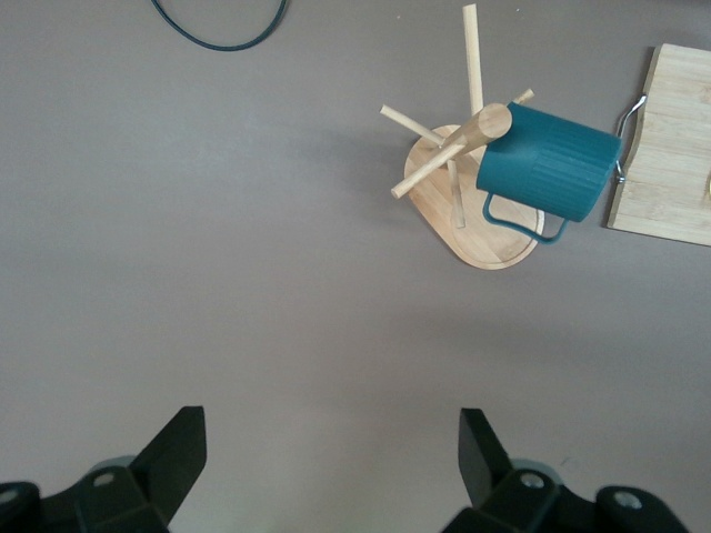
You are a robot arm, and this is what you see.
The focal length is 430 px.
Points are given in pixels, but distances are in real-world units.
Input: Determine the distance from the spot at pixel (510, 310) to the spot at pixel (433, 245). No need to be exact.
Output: around 146 mm
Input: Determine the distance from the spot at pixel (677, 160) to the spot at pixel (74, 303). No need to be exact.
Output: around 868 mm
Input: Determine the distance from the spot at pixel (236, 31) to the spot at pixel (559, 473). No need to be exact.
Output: around 793 mm
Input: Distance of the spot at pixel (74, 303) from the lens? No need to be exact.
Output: around 634 mm
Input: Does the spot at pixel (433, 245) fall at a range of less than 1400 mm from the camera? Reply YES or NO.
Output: YES
